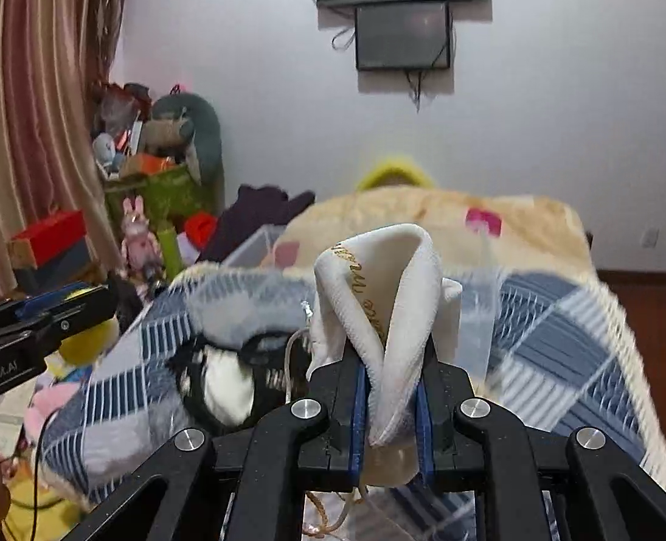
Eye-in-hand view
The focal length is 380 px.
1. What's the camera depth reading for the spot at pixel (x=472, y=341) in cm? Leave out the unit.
24.3
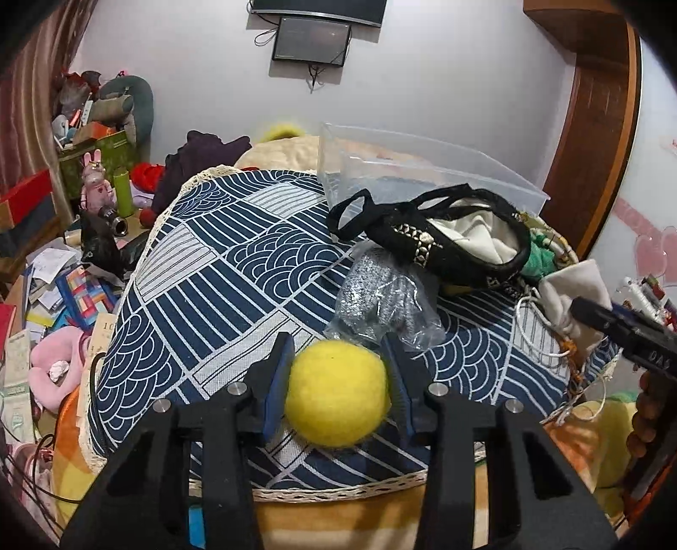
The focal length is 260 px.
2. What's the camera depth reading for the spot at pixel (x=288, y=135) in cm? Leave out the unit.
136.3
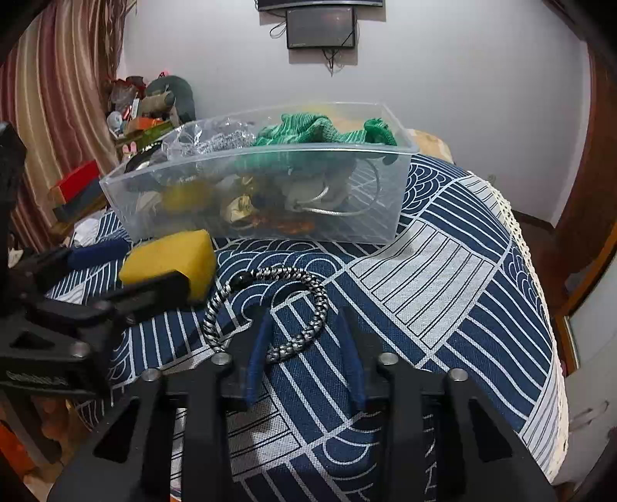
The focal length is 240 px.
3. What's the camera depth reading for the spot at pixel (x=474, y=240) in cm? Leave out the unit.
13.3
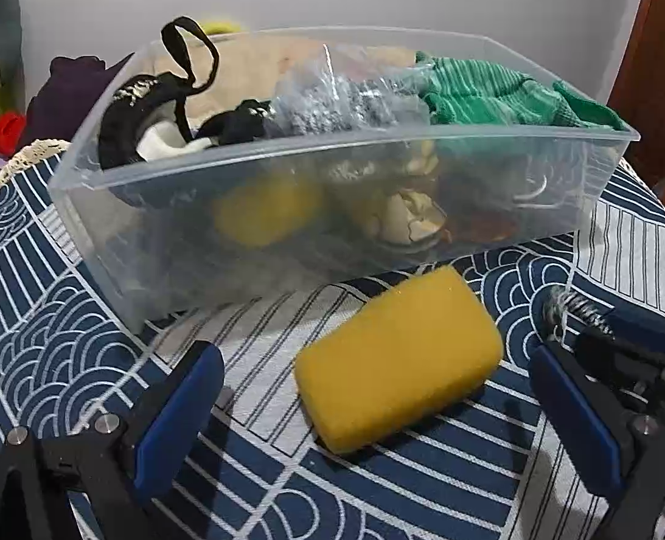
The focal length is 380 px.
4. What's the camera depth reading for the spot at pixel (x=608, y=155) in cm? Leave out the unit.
14.0
